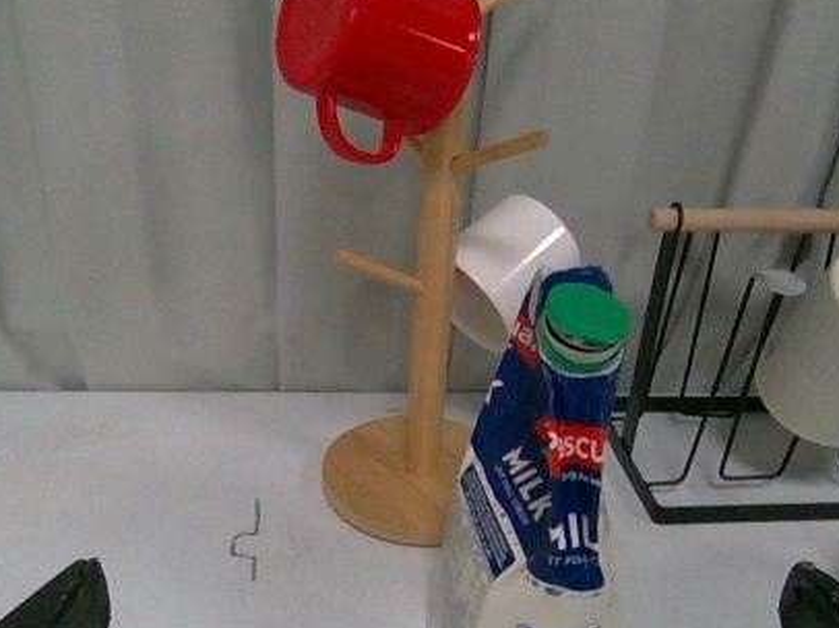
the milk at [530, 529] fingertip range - 0.221 m.
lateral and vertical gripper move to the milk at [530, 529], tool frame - 0.058 m to the right, 0.132 m down.
